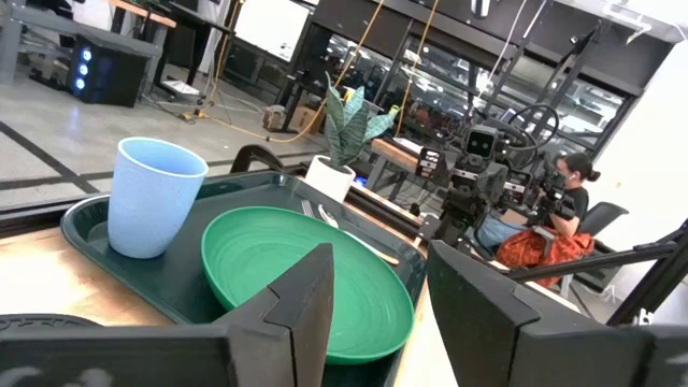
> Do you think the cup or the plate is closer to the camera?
the cup
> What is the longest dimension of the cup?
11.8 cm
